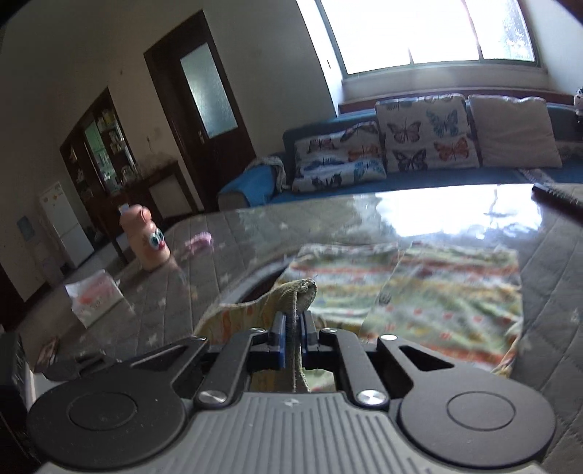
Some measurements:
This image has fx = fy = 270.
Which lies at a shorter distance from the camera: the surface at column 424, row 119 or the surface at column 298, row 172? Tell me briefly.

The surface at column 424, row 119 is nearer the lens.

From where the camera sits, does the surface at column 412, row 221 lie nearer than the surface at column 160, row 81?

yes

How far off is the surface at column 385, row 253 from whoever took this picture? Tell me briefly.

It's roughly 381 mm from the lens.

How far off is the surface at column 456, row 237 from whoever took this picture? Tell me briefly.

Depth: 358 mm.

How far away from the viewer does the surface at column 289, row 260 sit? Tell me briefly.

It's about 461 mm away.

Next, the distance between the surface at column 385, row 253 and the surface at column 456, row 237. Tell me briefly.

About 118 mm.

